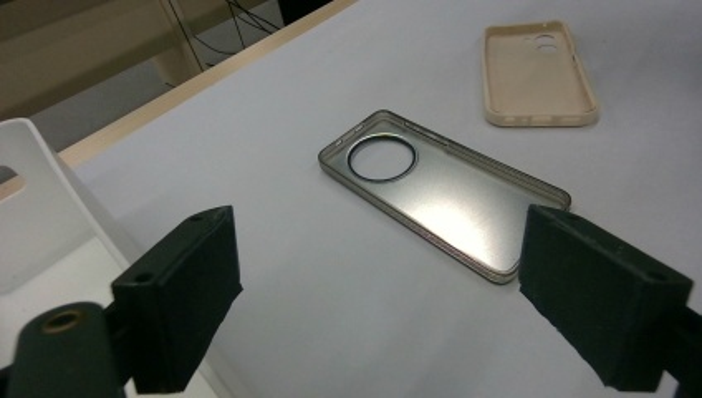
Comparing the grey case @ (x=442, y=194) and the beige case @ (x=537, y=78), the more distant object is the beige case.
The distance from the camera to point (x=153, y=236) is 269 mm.
Measured from the camera, point (x=214, y=314) is 83 mm away.
Relative to point (x=530, y=247), point (x=605, y=72) is further back by 225 mm.
The estimated depth of point (x=615, y=92) from the camera is 300 mm.
Point (x=232, y=166) lies at roughly 315 mm from the camera.
The distance from the camera to point (x=696, y=161) is 238 mm.
